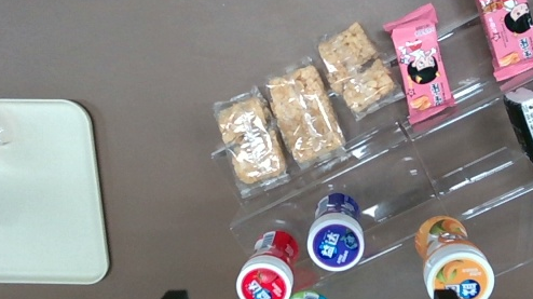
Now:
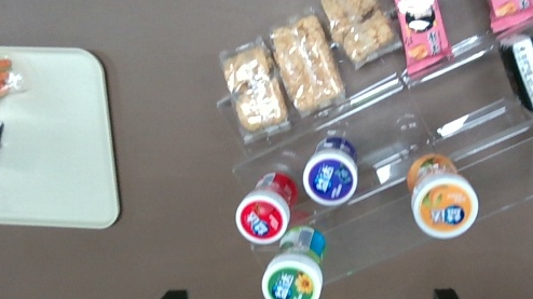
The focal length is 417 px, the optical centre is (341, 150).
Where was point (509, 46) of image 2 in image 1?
[517, 104]
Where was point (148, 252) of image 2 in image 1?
out of view
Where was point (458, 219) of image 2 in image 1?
[473, 294]
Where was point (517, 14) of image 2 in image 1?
[520, 64]
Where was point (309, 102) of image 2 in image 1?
[308, 154]
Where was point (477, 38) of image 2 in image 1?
[479, 85]
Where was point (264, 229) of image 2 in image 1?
[267, 297]
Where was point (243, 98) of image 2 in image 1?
[239, 151]
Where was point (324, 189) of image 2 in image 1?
[329, 255]
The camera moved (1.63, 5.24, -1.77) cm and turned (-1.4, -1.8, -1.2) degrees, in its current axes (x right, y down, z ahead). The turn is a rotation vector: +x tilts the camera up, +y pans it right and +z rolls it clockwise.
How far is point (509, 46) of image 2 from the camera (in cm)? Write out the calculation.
Match in image 1: (517, 104)
Lens distortion: small
With the camera's turn undone = (517, 104) rotated by (1.4, 1.8, 1.2) degrees = (534, 97)
Parallax in y = 97 - 46 = 51 px
Pixels from centre = 97 - 150 = -53 px
Depth = (focal length × move down - pixels from centre × move ahead) / parallax = (417 × 5.24 - (-53) × (-1.77)) / 51 = (2185.08 - 93.81) / 51 = 2091.27 / 51 = 41.0 cm
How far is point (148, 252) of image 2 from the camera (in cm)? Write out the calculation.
Match in image 1: out of view, so can't triangulate
Depth by eye ≈ 64.4 cm
